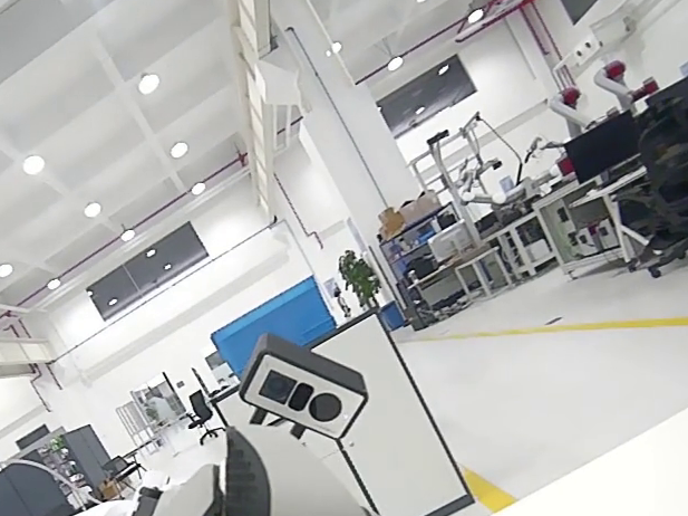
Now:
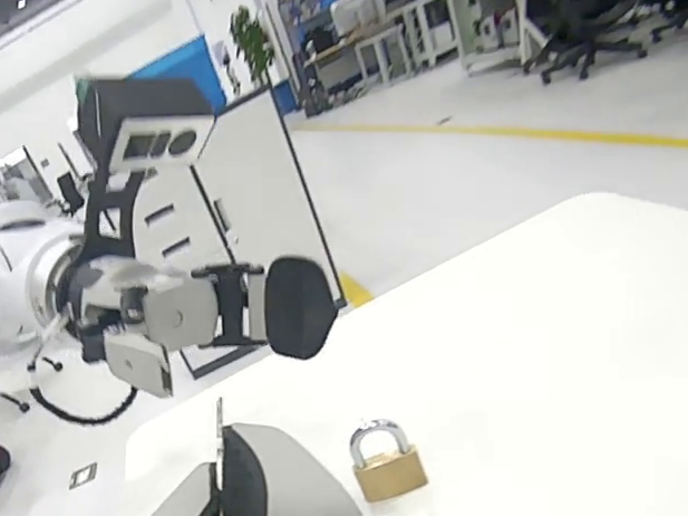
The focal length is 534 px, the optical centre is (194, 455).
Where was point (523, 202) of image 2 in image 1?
[662, 389]
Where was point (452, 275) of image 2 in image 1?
[596, 481]
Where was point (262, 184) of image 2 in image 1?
[375, 394]
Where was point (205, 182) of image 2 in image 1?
hidden
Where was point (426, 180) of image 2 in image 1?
[548, 376]
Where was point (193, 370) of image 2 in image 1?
out of view
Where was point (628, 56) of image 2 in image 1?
out of view
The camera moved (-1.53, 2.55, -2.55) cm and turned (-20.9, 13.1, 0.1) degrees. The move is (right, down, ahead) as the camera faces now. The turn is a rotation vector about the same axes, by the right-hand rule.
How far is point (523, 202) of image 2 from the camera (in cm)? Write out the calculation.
Match in image 1: (662, 389)
Lens distortion: too large to triangulate
Depth by eye ≈ 235.9 cm
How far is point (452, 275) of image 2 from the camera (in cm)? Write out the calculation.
Match in image 1: (596, 481)
Lens distortion: too large to triangulate
Depth by eye ≈ 56.0 cm
